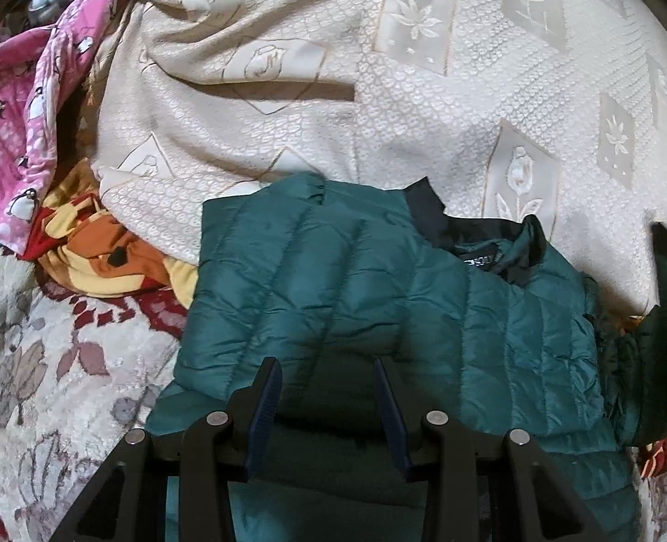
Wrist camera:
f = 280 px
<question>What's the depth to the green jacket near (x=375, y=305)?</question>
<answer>7.8 in</answer>
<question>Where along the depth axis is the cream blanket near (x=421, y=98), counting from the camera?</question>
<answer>9.2 in</answer>
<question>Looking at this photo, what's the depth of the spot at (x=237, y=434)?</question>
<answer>2.7 in</answer>
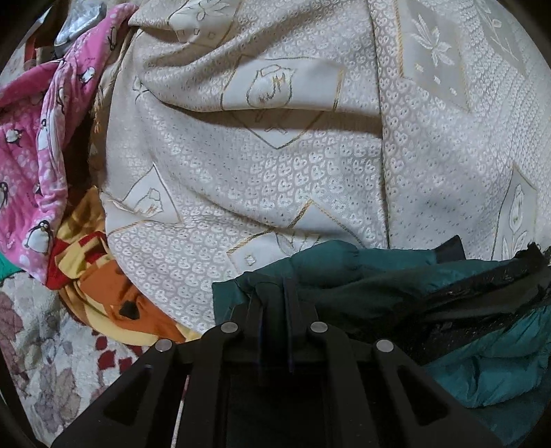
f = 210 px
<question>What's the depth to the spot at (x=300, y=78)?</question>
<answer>6.7 in</answer>
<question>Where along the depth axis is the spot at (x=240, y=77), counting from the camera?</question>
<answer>7.2 in</answer>
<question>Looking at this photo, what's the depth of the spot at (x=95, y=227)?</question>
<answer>9.4 in</answer>
